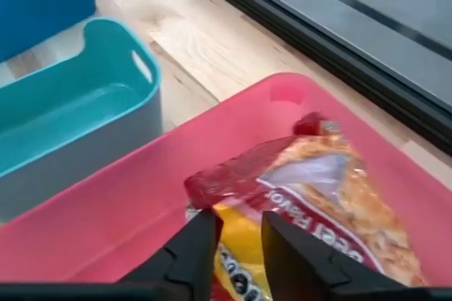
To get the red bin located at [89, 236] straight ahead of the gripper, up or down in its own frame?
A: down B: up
A: down
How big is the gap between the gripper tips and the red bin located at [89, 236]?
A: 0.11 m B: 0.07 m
A: 0.11 m
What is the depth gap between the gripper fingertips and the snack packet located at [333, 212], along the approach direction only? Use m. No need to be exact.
0.01 m
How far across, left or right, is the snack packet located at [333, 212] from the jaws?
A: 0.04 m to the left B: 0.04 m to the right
B: 0.04 m to the right
